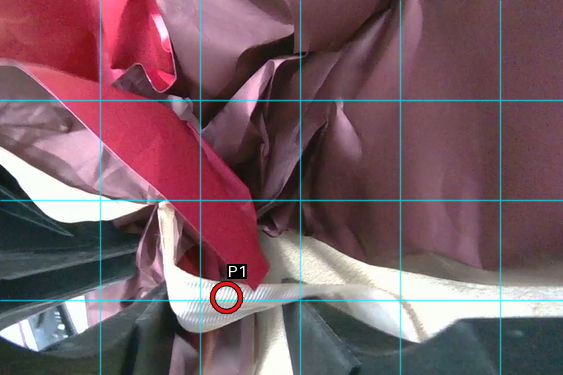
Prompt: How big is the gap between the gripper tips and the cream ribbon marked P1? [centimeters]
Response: 4.2 cm

